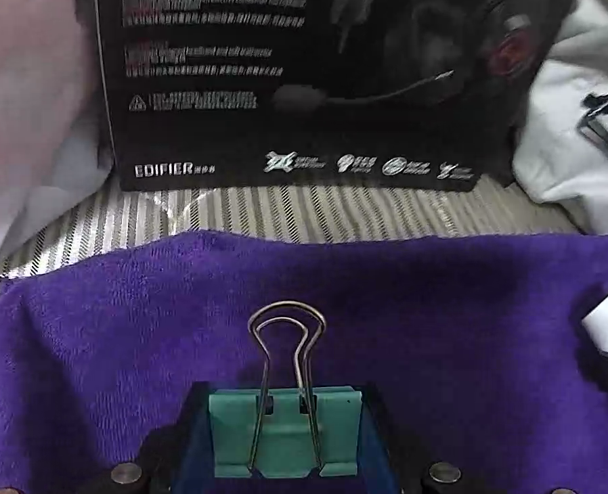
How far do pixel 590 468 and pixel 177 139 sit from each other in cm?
25.4

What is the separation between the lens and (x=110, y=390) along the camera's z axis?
0.422 ft

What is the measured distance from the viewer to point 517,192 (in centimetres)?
26.5

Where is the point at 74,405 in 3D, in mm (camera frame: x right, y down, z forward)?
(-79, 54, 120)

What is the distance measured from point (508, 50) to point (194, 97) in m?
0.148

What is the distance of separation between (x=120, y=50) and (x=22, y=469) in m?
0.152

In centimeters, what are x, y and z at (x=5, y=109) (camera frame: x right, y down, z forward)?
(-10.3, -5.2, 11.3)

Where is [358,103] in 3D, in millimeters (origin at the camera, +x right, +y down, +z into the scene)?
(25, -67, 184)

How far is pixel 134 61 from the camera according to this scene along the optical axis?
0.145 m

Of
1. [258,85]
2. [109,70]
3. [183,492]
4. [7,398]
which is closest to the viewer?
[183,492]

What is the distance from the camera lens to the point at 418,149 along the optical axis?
0.213m

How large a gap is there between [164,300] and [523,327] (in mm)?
167

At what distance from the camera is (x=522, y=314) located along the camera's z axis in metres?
0.189

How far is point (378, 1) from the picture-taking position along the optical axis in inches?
5.65

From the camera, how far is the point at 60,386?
0.119 meters

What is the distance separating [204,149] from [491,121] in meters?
0.151

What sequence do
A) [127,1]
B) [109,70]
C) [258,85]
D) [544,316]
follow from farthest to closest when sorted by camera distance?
[544,316]
[258,85]
[109,70]
[127,1]

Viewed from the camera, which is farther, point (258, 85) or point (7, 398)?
point (258, 85)

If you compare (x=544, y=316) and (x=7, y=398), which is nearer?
(x=7, y=398)

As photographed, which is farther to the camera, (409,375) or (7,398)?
(409,375)

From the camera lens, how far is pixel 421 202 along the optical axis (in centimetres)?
23.5

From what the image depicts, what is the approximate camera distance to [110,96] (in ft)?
0.506

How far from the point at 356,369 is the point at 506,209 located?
16.4cm
